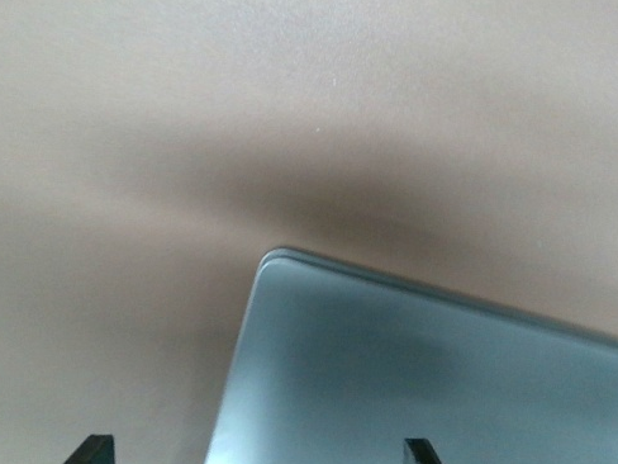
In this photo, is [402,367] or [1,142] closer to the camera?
[1,142]

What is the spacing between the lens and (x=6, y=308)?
21.8 cm

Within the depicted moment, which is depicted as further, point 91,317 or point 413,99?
point 91,317

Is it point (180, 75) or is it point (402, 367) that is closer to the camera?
point (180, 75)

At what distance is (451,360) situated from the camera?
224 millimetres

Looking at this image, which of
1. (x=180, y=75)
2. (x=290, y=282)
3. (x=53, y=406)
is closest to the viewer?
(x=180, y=75)

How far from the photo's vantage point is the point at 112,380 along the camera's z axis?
0.231m

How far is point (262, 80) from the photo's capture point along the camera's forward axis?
0.624 feet

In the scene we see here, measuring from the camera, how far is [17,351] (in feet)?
0.738

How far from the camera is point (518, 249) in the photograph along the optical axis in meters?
0.212

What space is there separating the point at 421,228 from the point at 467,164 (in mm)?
32

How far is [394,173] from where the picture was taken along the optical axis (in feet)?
0.661

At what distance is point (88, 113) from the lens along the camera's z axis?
0.632ft

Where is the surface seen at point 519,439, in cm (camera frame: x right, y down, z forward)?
(10.3, 10.2, 23.7)

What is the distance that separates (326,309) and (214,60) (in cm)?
11.1

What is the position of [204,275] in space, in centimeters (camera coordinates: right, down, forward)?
(-4.6, 1.9, 21.4)

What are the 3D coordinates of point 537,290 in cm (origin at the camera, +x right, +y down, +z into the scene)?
(10.1, 2.6, 21.8)

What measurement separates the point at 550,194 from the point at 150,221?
0.547 feet

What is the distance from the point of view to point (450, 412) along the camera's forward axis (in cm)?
23.2

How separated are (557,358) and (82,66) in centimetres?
23.7

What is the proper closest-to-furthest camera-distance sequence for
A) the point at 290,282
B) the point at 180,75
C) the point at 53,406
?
the point at 180,75 → the point at 290,282 → the point at 53,406

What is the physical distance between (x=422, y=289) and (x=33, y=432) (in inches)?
8.18

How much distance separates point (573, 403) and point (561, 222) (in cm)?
9.1
